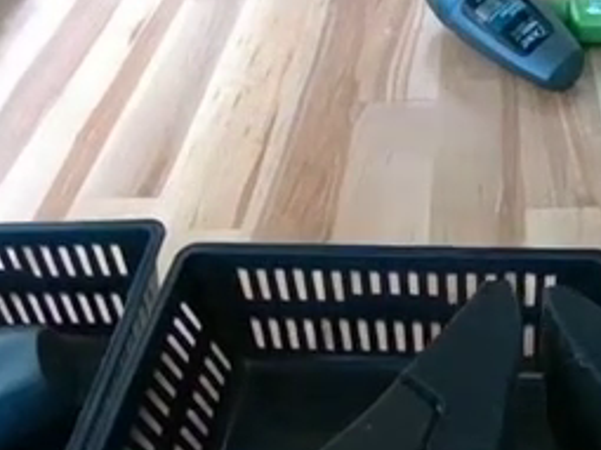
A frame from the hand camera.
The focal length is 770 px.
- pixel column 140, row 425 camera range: 26.0 centimetres
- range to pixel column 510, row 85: 42.3 centimetres
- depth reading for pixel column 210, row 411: 29.4 centimetres
